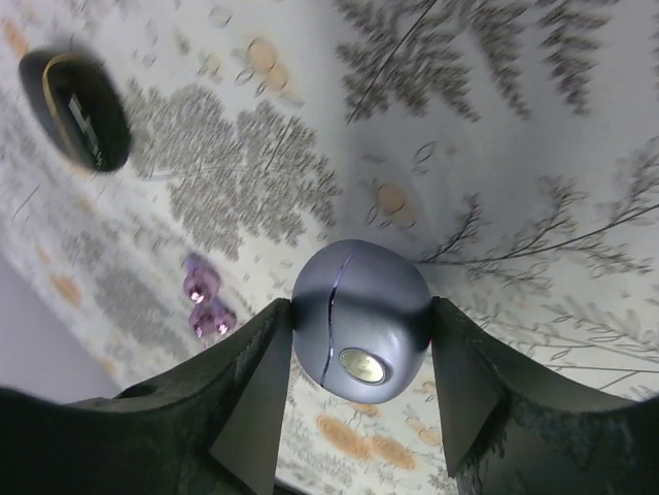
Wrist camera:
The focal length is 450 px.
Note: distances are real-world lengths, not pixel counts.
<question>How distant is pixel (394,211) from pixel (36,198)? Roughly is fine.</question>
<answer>33 cm</answer>
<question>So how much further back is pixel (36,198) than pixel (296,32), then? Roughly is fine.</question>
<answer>23 cm</answer>
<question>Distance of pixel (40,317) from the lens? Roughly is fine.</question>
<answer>66 cm</answer>
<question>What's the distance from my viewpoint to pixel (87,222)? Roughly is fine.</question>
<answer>32 cm</answer>
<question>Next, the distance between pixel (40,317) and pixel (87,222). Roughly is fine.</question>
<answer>43 cm</answer>
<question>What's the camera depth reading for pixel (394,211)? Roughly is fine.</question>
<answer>15 cm</answer>
